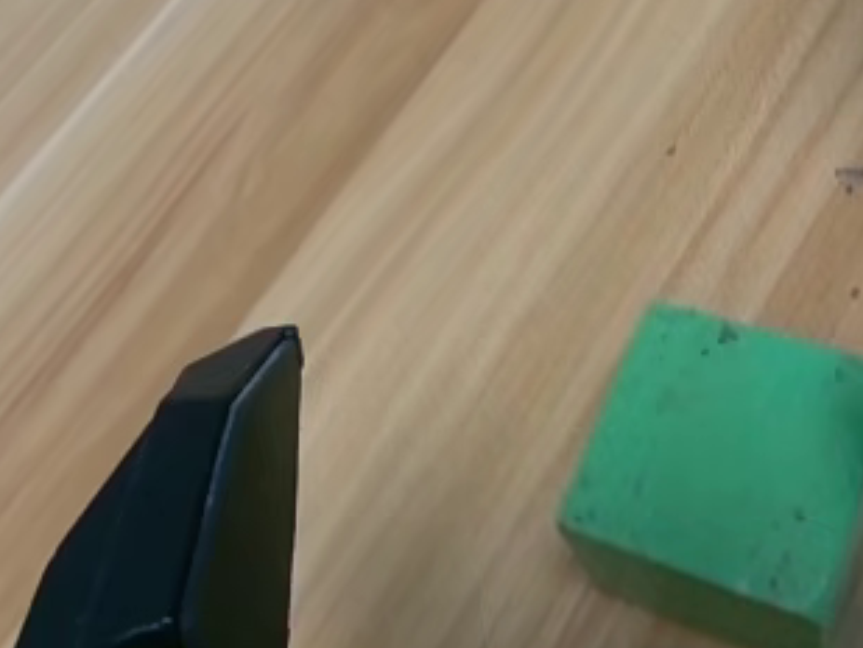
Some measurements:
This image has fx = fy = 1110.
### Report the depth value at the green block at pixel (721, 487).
Roughly 0.169 meters

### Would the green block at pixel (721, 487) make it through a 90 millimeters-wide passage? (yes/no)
Yes

